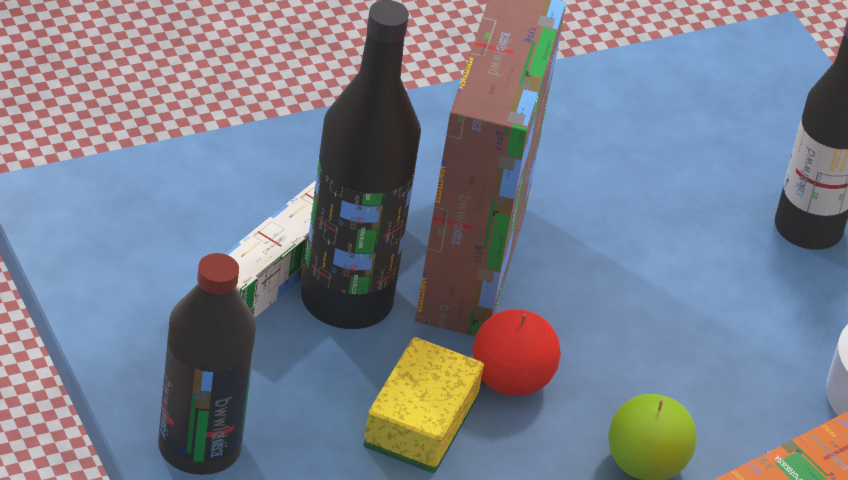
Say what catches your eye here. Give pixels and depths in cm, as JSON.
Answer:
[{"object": "sponge", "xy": [423, 405], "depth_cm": 250.6}]

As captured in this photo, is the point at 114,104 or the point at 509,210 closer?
the point at 509,210

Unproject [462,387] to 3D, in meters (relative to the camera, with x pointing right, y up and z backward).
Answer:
(0.030, -0.115, -2.525)

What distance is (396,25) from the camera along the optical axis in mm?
2425

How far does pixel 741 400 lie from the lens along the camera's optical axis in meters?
2.61

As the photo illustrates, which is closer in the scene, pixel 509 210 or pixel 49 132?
pixel 509 210

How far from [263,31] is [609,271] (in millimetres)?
1273

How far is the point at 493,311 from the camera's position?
2613 millimetres

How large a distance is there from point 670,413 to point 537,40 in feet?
1.02

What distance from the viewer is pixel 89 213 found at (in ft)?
8.77

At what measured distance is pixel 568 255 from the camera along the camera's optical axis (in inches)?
106.58

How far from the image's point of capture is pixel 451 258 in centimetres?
257.2

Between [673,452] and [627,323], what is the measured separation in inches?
7.50

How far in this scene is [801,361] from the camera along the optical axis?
8.693ft

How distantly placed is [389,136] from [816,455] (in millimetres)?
415

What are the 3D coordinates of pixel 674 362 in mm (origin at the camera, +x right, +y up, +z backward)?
(203, -99, -2631)

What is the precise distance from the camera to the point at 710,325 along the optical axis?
266.7cm
